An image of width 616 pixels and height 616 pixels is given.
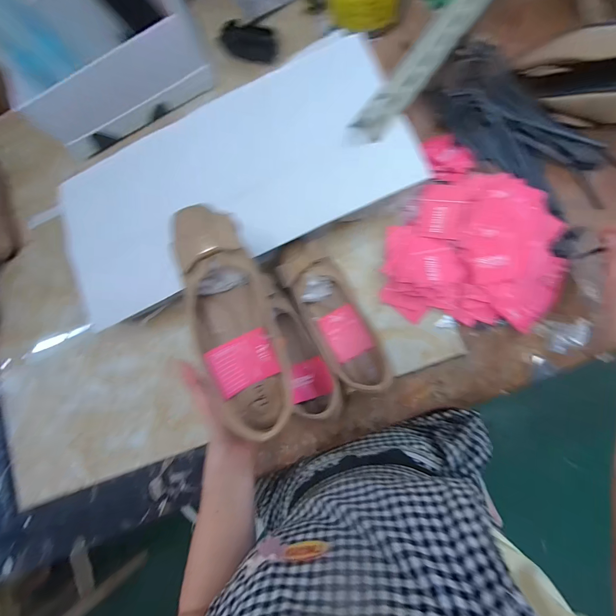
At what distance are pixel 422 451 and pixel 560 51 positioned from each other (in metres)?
0.593

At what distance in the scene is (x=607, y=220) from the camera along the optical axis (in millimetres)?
445

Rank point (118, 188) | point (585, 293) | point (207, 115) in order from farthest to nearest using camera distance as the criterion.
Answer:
point (118, 188)
point (207, 115)
point (585, 293)

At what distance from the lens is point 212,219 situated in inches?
11.79

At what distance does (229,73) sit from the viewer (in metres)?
0.555

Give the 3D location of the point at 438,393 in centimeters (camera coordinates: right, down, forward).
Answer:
(18.8, 12.3, 43.1)

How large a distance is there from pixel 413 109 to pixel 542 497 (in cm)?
125.4

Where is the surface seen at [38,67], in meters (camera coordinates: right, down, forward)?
(-0.504, -0.450, 0.560)

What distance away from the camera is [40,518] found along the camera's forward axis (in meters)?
0.522

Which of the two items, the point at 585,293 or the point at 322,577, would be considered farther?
the point at 585,293

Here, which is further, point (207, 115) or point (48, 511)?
point (48, 511)

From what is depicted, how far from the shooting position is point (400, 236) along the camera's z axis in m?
0.445

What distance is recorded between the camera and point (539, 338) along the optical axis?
417 mm

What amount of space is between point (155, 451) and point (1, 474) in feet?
1.086

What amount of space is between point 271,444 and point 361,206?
385 millimetres

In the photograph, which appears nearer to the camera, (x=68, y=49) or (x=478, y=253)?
(x=478, y=253)

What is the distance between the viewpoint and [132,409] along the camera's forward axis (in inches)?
20.40

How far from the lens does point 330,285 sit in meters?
0.449

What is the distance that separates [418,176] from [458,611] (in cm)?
43.3

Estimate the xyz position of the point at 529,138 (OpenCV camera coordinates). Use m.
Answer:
(0.330, -0.252, 0.446)

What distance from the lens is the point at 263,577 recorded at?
24.1 cm

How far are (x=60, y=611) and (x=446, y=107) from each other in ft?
5.551

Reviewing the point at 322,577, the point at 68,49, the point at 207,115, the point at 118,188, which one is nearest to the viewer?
the point at 322,577
